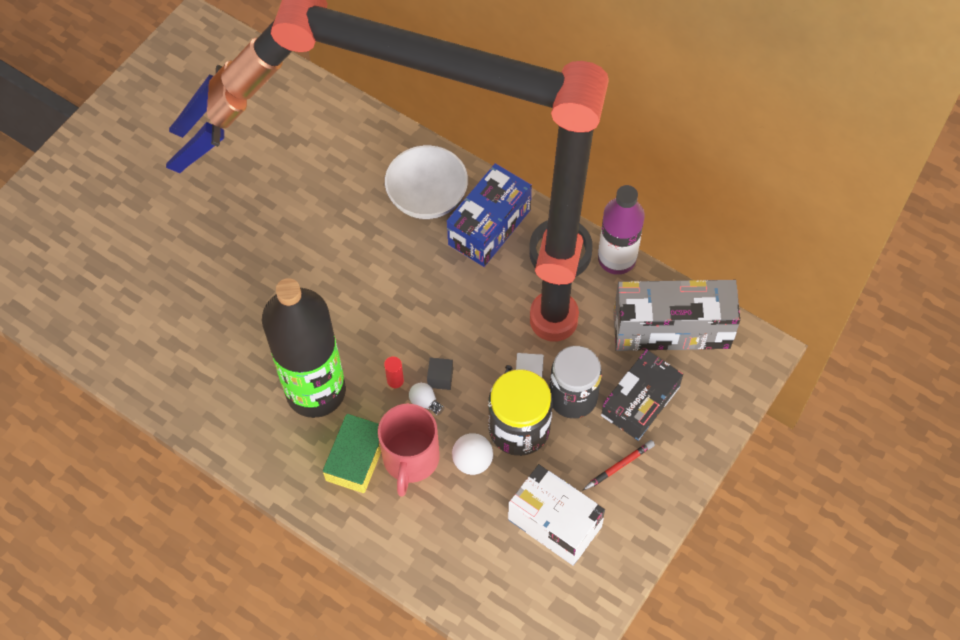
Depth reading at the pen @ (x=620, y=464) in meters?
About 2.00 m
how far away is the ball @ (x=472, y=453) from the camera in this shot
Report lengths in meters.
About 1.96 m
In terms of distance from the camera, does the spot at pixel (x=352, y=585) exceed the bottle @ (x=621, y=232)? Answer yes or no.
Yes
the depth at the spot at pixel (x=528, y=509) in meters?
About 1.90 m
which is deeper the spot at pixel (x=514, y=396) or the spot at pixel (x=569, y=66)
The spot at pixel (x=514, y=396)
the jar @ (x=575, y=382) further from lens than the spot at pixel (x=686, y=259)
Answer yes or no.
No
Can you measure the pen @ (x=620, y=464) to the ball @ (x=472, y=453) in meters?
About 0.21 m
